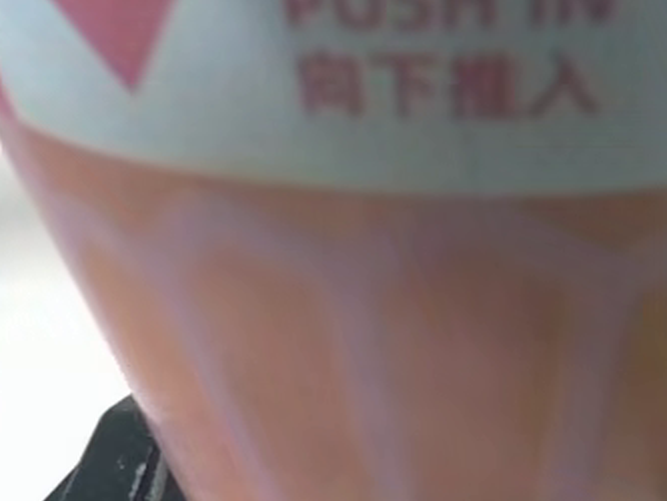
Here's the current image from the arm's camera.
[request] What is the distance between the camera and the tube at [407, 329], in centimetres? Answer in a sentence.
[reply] The camera is separated from the tube at [407, 329] by 4.6 centimetres.
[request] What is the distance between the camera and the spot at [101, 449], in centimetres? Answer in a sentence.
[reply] The camera is separated from the spot at [101, 449] by 6.6 centimetres.
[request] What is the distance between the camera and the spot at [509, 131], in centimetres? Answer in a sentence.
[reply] The camera is separated from the spot at [509, 131] by 3.9 centimetres.
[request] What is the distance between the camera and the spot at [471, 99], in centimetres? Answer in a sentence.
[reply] The camera is separated from the spot at [471, 99] by 3.8 centimetres.
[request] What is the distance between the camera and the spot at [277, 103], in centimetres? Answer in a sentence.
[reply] The camera is separated from the spot at [277, 103] by 4.0 centimetres.
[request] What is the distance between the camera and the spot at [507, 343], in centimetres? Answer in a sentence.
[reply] The camera is separated from the spot at [507, 343] by 4.5 centimetres.
